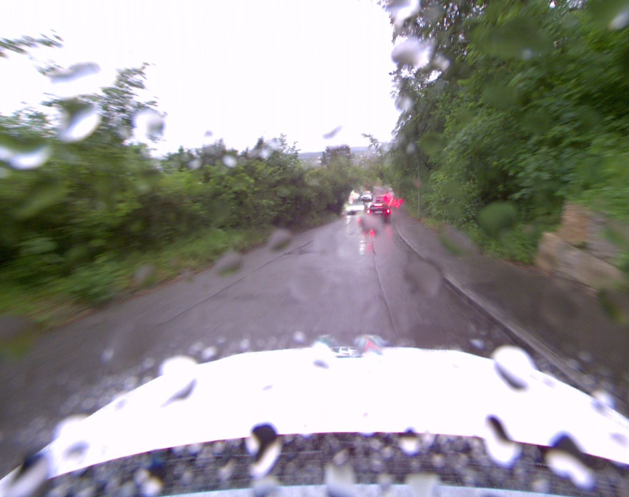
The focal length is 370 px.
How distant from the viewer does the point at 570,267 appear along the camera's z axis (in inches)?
228

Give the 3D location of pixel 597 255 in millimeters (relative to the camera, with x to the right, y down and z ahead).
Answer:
(4140, 92, 5153)

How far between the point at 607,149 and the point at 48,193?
9.36m

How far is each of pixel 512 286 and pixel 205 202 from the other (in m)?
9.87

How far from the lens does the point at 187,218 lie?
1044cm

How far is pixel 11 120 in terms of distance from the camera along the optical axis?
12.5 m

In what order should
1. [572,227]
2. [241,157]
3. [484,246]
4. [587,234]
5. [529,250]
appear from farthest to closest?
[241,157] > [484,246] > [529,250] > [572,227] > [587,234]

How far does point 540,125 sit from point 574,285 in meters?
4.00

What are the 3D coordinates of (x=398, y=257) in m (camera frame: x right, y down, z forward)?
(2.36, 0.23, 10.19)

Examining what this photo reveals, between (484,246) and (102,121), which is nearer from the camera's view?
(102,121)

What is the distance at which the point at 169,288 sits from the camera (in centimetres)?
709

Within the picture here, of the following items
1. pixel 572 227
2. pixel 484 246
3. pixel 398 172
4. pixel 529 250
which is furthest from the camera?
pixel 398 172

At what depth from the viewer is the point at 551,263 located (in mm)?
6397

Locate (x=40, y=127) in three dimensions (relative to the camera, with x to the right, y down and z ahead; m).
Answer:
(-9.69, -4.33, 13.63)

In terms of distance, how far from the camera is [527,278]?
6.01 meters

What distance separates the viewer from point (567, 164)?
6565mm

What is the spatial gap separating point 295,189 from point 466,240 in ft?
30.1

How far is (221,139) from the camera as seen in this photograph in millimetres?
18026

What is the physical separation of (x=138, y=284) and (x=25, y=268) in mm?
1684

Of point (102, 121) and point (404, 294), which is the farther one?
point (102, 121)

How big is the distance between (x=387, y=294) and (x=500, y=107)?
5.57 m

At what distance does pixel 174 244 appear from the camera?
30.4ft

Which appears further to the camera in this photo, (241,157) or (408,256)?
(241,157)
